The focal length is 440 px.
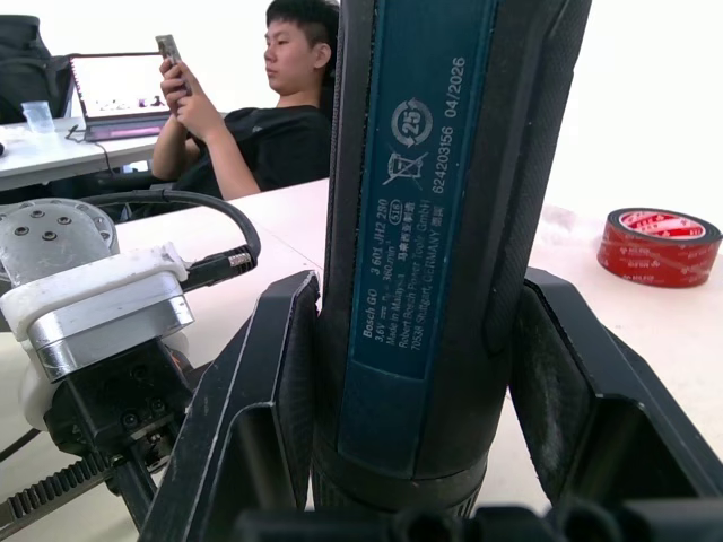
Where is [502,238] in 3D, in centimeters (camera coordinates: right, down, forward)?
(2.1, -0.4, 6.4)

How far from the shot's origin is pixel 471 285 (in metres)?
0.066

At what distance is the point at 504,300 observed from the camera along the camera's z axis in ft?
0.227

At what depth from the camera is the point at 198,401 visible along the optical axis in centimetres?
6.1

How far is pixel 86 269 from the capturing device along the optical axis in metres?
0.123

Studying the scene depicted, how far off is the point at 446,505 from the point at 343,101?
7.4 centimetres

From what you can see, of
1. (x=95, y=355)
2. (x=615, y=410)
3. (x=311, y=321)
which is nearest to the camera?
(x=615, y=410)

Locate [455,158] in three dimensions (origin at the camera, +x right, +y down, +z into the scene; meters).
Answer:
(0.013, -0.015, 0.061)

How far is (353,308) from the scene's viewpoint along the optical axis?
2.83 inches

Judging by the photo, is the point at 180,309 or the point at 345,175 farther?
the point at 180,309

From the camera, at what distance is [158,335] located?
0.418ft

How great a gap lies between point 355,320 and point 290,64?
3.509 feet

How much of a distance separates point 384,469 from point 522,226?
4.9cm

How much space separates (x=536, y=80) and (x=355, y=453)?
0.068 metres

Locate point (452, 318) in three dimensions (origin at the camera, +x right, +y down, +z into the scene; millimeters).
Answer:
(14, 8, 67)

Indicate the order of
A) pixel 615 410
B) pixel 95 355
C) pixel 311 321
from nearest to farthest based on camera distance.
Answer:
pixel 615 410 → pixel 311 321 → pixel 95 355

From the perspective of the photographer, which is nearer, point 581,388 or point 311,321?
point 581,388

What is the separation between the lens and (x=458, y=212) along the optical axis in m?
0.062

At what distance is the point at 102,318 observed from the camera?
121mm

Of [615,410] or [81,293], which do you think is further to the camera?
[81,293]

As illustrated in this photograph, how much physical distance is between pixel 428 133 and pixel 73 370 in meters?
0.110

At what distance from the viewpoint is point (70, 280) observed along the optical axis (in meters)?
0.120

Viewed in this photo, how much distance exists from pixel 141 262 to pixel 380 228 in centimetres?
9.0
